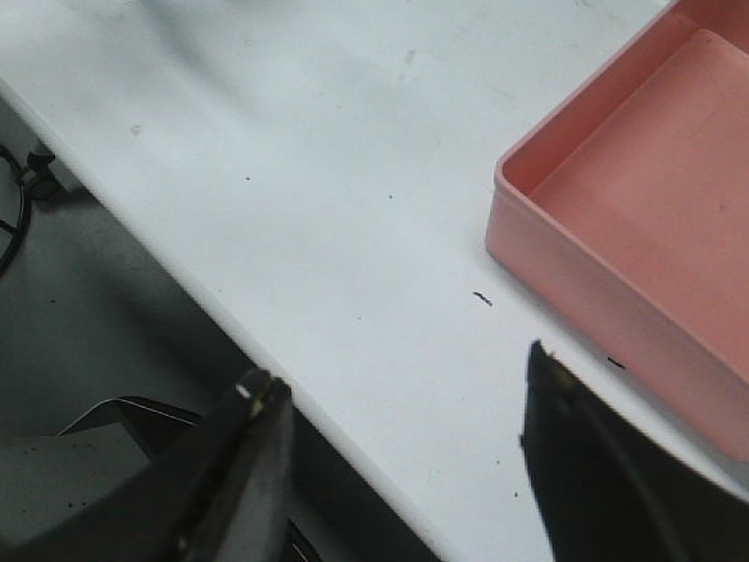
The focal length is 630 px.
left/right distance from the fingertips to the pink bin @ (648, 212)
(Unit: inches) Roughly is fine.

Probably 7 inches to the right.

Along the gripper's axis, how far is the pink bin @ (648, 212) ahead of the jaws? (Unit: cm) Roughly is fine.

Around 35 centimeters to go.

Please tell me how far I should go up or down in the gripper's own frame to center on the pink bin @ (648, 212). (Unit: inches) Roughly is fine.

Move the gripper 3 inches down.

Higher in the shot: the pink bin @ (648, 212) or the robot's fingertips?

In the shot, the pink bin @ (648, 212) appears higher than the robot's fingertips.

